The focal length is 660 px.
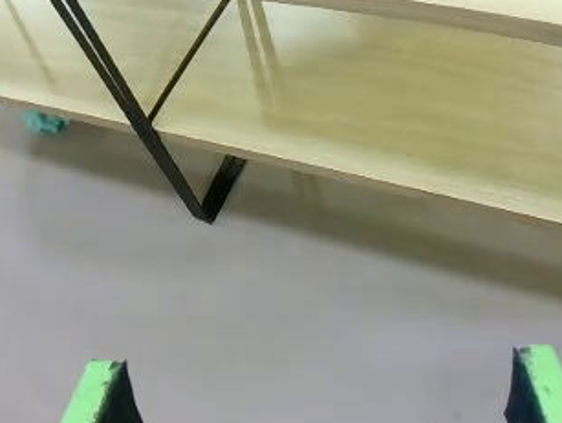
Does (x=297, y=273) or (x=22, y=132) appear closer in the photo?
(x=297, y=273)

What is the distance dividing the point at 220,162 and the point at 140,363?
23.9cm

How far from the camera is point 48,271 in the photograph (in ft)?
2.34

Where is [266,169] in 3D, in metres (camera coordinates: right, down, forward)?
(-0.016, -0.045, 0.711)

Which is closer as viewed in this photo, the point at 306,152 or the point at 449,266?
the point at 306,152

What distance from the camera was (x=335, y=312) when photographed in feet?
2.00

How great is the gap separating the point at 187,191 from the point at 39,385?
25.6cm

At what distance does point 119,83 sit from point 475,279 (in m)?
0.36

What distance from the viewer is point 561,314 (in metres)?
0.55

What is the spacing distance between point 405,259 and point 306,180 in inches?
5.50

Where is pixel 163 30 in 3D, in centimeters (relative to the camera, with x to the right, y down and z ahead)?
(-11.6, -17.8, 63.0)

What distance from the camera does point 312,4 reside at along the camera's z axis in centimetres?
35.0

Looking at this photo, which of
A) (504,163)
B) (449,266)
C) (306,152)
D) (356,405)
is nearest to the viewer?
(504,163)

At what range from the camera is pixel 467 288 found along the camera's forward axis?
58.8 centimetres

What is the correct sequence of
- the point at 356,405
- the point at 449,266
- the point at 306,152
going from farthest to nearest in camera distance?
the point at 449,266 → the point at 356,405 → the point at 306,152

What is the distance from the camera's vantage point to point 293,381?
585mm

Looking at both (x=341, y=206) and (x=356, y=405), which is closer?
(x=356, y=405)

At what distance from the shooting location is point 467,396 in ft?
1.77

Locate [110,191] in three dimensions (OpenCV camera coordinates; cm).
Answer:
(-19.6, -2.2, 74.8)

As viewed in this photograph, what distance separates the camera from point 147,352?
63.3cm

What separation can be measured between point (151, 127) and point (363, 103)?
0.18 metres

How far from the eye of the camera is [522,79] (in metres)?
0.50

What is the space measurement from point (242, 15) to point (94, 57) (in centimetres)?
18.1
